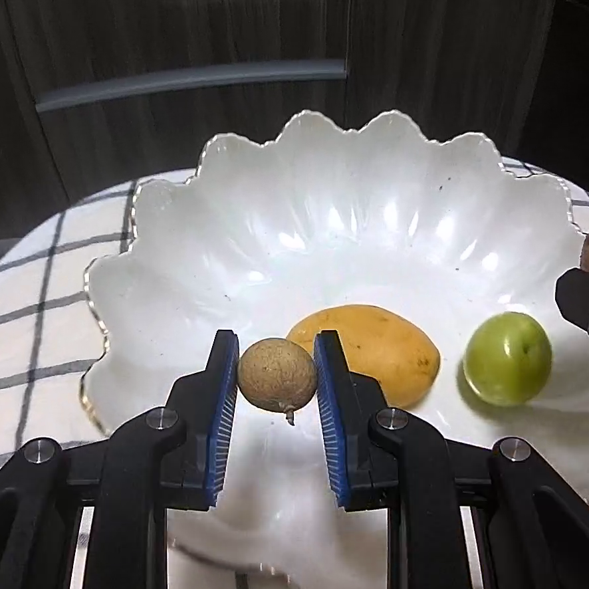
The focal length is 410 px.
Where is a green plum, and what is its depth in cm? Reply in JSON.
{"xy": [507, 367], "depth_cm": 16.2}
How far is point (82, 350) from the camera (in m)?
0.224
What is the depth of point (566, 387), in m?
0.170
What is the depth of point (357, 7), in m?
0.601
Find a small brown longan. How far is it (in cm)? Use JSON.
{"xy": [278, 375], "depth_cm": 10.3}
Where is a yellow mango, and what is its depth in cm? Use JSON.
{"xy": [371, 352], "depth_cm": 17.7}
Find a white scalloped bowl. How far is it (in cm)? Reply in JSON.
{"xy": [348, 213], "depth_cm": 28.1}
